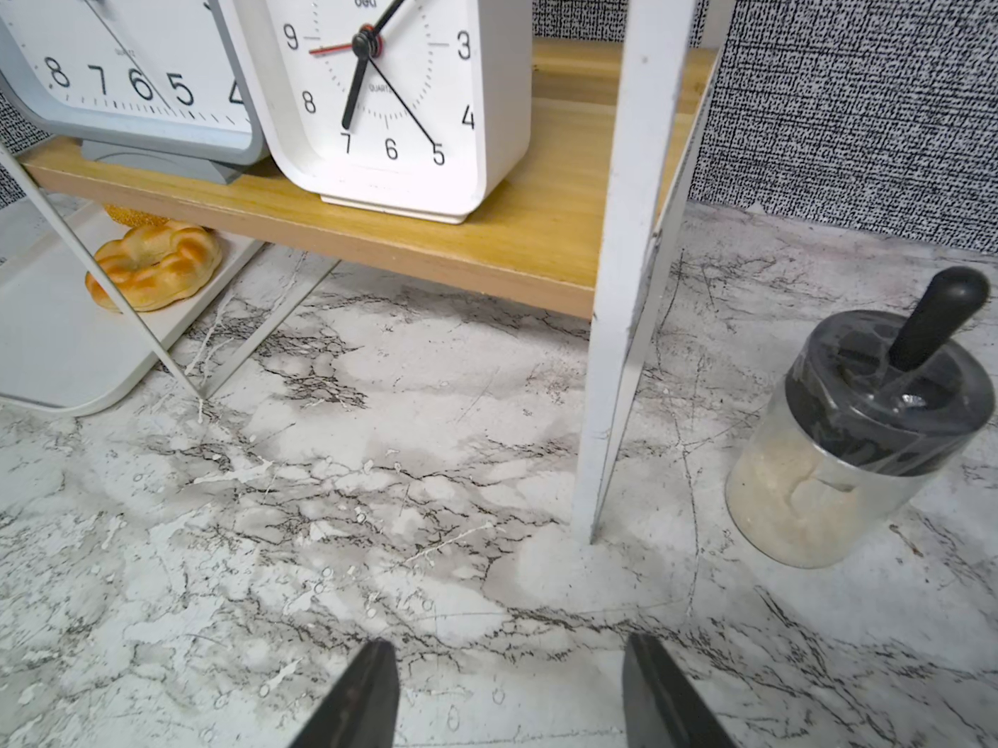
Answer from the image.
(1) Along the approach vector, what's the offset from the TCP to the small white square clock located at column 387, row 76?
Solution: ~0.113 metres
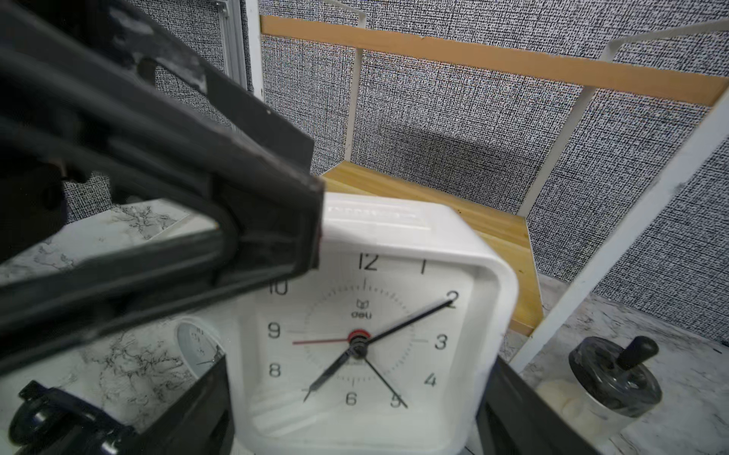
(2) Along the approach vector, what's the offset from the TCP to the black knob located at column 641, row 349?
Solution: ~0.099 metres
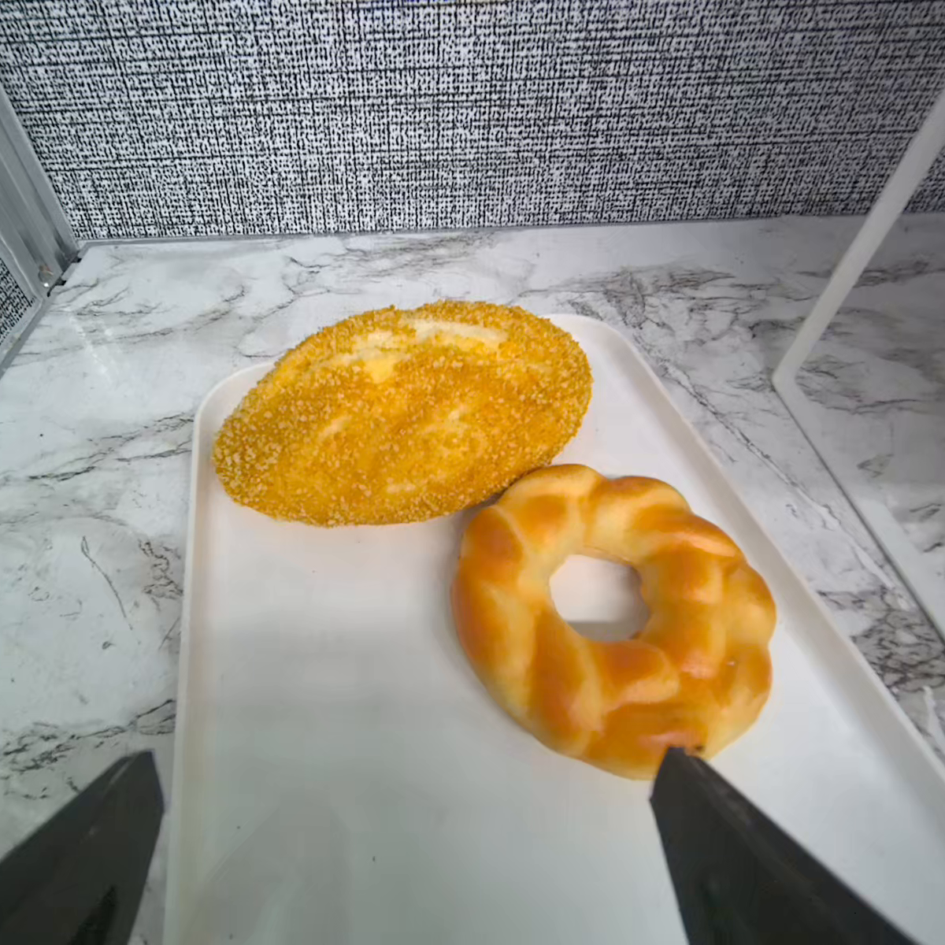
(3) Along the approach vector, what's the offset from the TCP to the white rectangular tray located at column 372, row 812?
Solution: ~0.035 metres
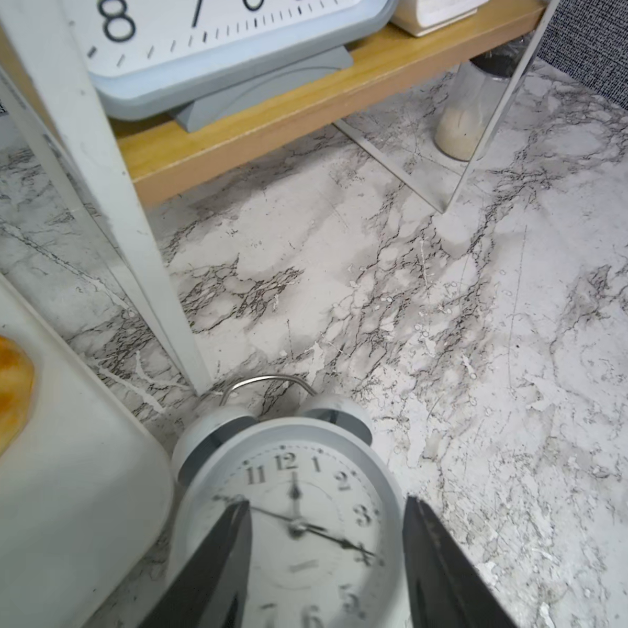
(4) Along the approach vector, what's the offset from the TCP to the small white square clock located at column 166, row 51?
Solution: ~0.076 metres
